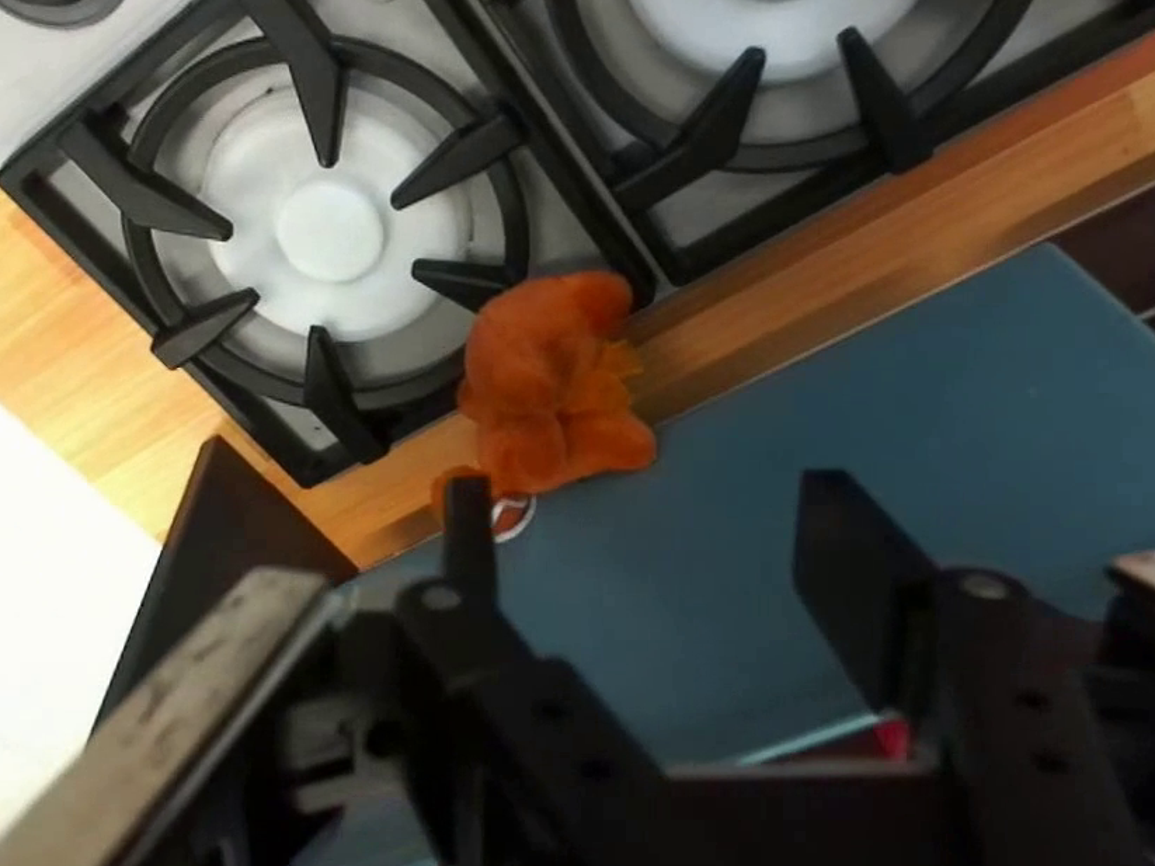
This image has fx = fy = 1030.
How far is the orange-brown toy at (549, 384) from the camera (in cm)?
27.1
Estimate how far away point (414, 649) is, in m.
0.115
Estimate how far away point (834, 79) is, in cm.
25.5
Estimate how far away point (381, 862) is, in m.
0.224
